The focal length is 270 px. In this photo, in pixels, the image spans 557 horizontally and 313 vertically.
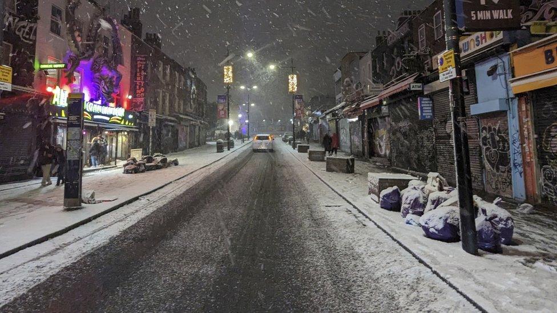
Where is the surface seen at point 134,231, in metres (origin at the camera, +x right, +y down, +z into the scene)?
(-2.78, 1.46, 5.28)

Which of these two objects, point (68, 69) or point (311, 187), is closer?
point (311, 187)

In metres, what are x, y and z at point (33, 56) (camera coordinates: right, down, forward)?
(-11.38, -4.64, 12.65)

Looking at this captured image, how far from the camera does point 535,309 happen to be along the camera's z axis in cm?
259

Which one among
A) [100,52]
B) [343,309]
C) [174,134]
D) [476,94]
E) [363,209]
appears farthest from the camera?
[174,134]

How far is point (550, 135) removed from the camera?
6.69m

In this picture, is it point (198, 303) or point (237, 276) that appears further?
point (237, 276)

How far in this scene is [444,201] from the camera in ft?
16.2

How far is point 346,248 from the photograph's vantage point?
14.4ft

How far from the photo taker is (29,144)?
500 inches

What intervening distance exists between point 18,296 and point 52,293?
1.12ft

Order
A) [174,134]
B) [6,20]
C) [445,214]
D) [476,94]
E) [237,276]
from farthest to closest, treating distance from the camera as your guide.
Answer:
1. [174,134]
2. [6,20]
3. [476,94]
4. [445,214]
5. [237,276]

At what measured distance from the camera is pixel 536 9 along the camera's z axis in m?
7.57

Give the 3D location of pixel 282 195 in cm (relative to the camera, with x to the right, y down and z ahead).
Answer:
(13, 123, 848)

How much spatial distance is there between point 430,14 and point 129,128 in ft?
67.5

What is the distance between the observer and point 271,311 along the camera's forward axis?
8.84 ft

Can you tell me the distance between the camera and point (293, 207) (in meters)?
7.04

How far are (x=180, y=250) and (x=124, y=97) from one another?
2102 cm

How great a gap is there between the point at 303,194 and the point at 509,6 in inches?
250

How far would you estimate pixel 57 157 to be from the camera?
1129 cm

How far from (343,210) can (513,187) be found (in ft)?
16.6

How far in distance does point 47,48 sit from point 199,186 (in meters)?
11.2

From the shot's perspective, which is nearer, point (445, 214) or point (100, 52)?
point (445, 214)
